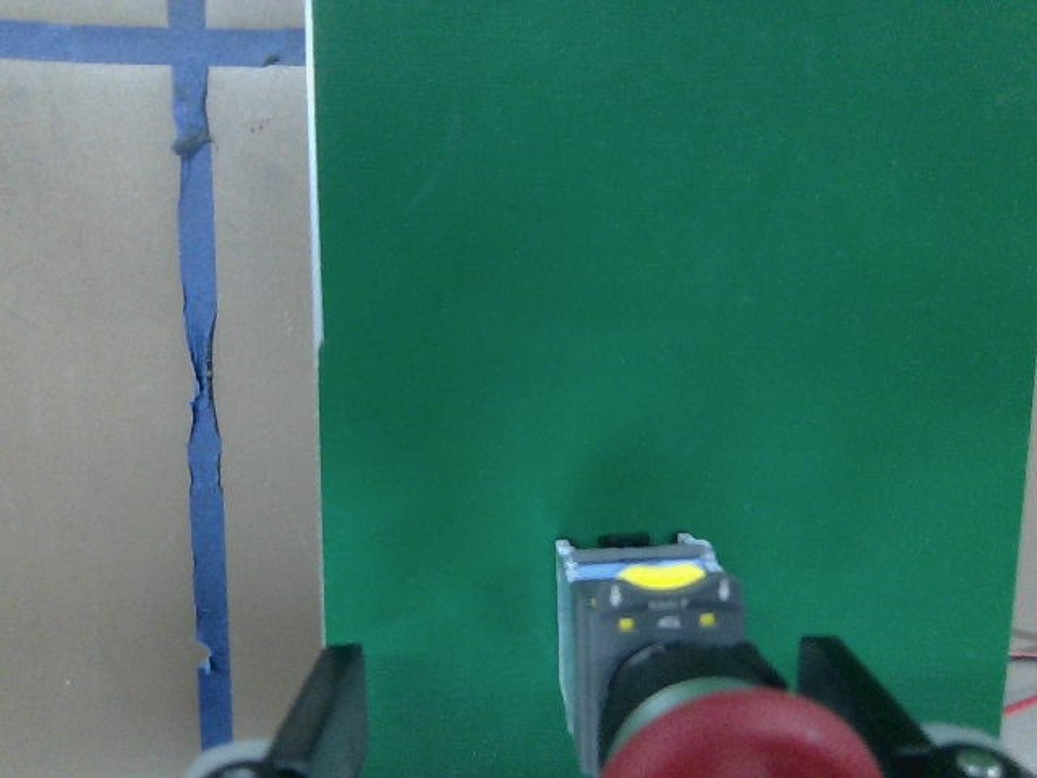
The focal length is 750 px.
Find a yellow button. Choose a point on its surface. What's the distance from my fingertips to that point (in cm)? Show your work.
Where the fingertips would meet: at (577, 660), depth ≈ 16.0 cm
Yellow button: at (671, 576), depth ≈ 13.8 cm
Forward = object depth − fingertip depth = 13.8 − 16.0 = -2.2 cm
Right of the fingertips ≈ 1.6 cm
Down from the fingertips ≈ -2.3 cm
Straight-line distance = √(forward² + right² + down²) = √((-2.2)² + 1.6² + (-2.3)²) = 3.6 cm
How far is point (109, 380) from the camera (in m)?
0.219
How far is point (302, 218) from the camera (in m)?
0.216
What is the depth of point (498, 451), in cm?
15.5
